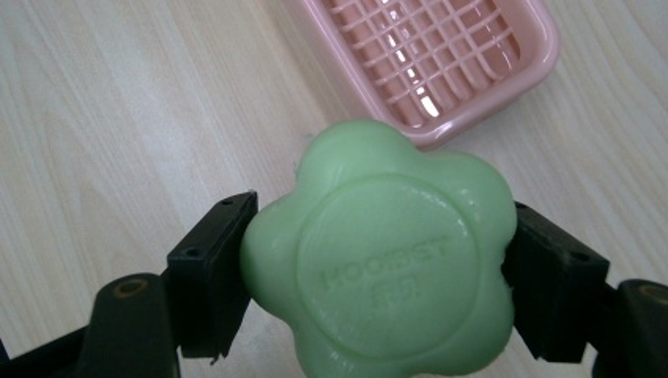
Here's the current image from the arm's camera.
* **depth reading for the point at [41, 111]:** 174 mm
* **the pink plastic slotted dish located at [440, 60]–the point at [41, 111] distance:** 200 mm
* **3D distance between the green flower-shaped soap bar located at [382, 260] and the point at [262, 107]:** 125 mm
